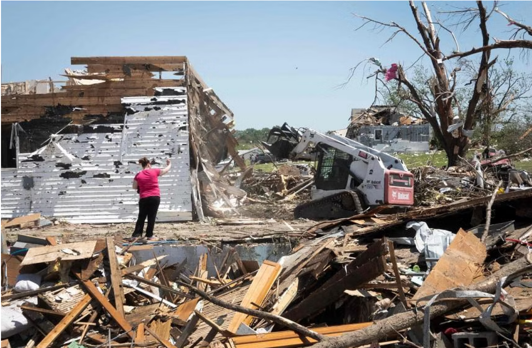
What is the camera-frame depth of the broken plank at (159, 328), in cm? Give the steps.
Edge pixels: (147, 326), (171, 326)
Actual span across the view ~ 26.5 cm
Apparent span = 171 - 147 = 24 px
Focal length ~ 530 px
Depth = focal length * actual span / apparent span = 530 * 26.5 / 24 = 585.2 cm
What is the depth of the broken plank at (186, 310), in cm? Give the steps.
Edge pixels: (198, 297), (182, 320)
Actual span across the view ~ 33.1 cm
Apparent span = sqrt((198 - 182)**2 + (320 - 297)**2) = 28 px
Depth = focal length * actual span / apparent span = 530 * 33.1 / 28 = 626.5 cm
